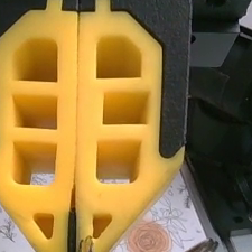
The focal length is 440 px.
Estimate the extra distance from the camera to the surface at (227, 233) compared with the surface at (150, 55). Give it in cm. 29 centimeters.
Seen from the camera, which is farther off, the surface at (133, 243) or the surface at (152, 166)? The surface at (133, 243).
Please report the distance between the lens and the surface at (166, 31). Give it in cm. 10 centimeters.
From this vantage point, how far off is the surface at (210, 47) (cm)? 16 centimeters.
